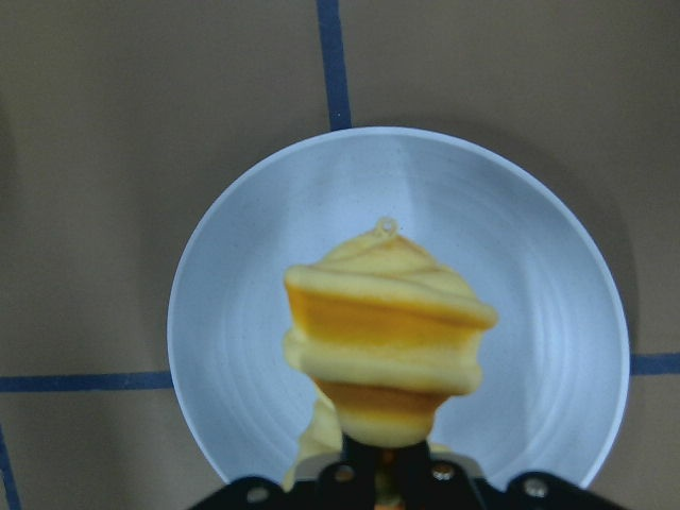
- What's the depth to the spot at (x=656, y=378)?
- Depth: 216 millimeters.
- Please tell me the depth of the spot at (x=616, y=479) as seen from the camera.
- Approximately 228 millimeters.
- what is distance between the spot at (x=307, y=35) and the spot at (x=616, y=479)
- Roughly 250 millimeters in a straight line.
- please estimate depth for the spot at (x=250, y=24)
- It's roughly 226 millimeters from the lens.
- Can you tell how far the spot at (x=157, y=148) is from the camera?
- The depth is 247 millimeters.
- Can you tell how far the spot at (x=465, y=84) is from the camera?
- Looks like 211 millimeters.
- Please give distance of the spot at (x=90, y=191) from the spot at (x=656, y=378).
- It comes to 289 millimeters.
